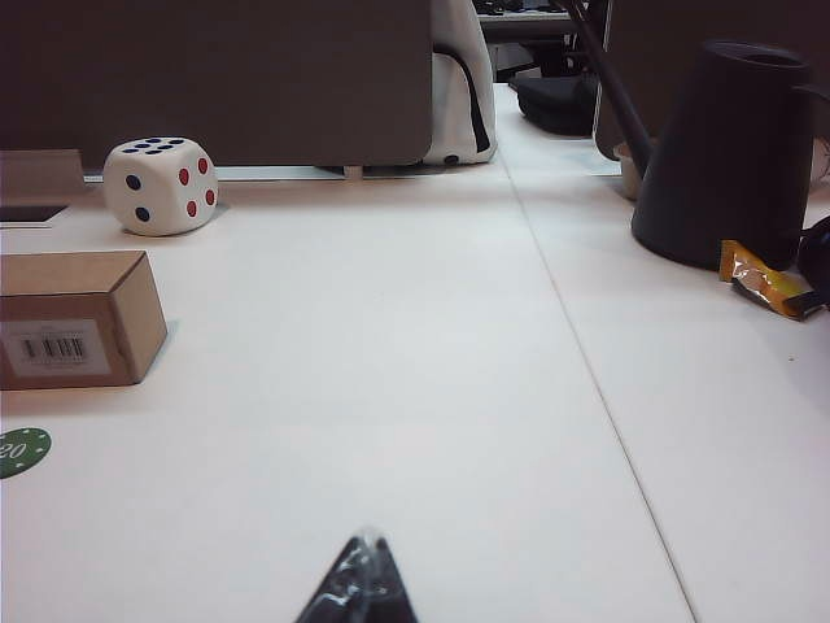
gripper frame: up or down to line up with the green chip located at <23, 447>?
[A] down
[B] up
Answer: A
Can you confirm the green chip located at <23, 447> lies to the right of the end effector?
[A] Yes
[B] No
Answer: B
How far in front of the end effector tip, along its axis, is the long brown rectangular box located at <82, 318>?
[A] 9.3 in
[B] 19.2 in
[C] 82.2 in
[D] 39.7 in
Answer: A
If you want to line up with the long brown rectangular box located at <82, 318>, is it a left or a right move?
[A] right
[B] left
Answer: B
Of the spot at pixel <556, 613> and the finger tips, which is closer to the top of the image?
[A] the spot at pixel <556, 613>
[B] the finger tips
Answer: B
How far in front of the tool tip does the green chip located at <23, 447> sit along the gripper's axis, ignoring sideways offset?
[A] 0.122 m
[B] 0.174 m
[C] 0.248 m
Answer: B
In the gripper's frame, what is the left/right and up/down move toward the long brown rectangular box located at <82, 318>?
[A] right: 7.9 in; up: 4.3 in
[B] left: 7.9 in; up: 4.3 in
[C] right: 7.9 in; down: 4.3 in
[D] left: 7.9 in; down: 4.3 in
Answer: D
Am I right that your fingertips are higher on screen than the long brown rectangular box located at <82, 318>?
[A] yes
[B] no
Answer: B
